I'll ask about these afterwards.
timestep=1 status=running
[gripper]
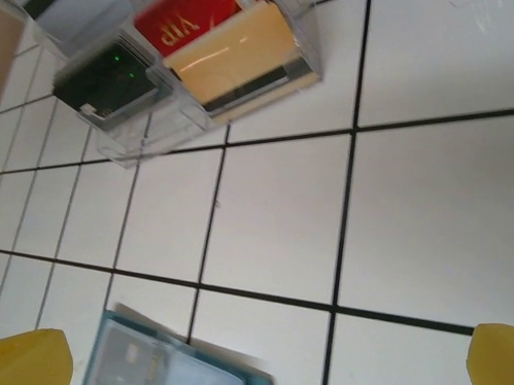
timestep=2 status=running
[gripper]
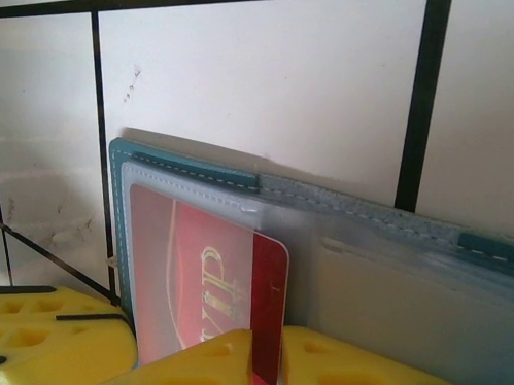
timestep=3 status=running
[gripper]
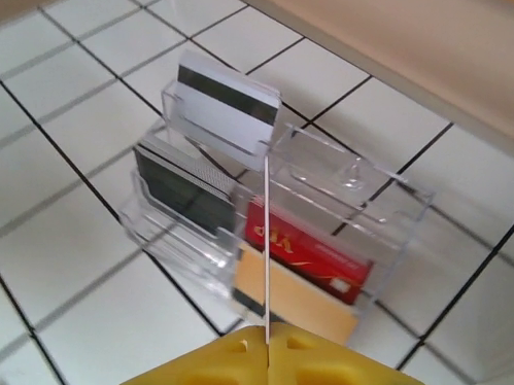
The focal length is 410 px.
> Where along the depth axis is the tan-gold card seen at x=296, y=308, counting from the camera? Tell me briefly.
Maybe 26.3 cm.
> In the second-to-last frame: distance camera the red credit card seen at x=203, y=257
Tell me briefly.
9.8 cm from the camera.
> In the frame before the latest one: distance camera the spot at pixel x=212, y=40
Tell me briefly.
I'd say 9.6 cm.
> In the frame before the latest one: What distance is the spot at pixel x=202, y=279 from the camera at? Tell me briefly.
About 10.0 cm from the camera.
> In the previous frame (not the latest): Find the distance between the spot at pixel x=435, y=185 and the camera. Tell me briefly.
Its depth is about 7.1 cm.
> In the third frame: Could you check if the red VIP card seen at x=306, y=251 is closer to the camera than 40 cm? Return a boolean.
True
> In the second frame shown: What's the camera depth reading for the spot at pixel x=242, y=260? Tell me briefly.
It's about 9.0 cm away.
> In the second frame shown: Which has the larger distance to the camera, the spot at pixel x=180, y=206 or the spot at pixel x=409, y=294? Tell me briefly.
The spot at pixel x=180, y=206 is further away.
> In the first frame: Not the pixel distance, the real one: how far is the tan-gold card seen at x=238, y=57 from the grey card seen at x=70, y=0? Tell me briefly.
Approximately 14.2 cm.
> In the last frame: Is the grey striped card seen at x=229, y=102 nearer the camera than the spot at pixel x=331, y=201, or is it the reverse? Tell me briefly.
I'd say the grey striped card seen at x=229, y=102.
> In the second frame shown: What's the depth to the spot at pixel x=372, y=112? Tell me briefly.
Its depth is about 7.5 cm.
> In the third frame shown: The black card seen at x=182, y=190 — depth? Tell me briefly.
Somewhere near 28.2 cm.
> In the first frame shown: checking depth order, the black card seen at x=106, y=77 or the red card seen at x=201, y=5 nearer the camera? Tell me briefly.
The red card, I think.
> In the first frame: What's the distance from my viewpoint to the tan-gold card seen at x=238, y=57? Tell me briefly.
Roughly 25.9 cm.
